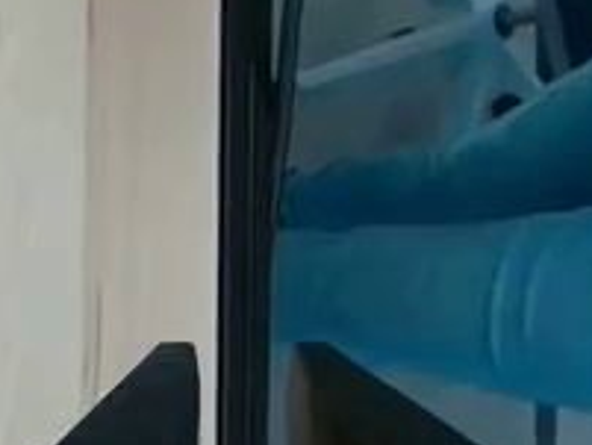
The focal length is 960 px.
- What's the depth to the spot at x=543, y=358? Use a full sentence.
- In this image, the depth of the spot at x=543, y=358 is roughly 808 millimetres.
- Depth order question: does the spot at x=319, y=54 come after the spot at x=493, y=319 going away from the camera?
- yes
- Checking: how far is the spot at x=434, y=193 from my camera right now? Use a full sentence.
- Measured from the camera, the spot at x=434, y=193 is 994 millimetres away.
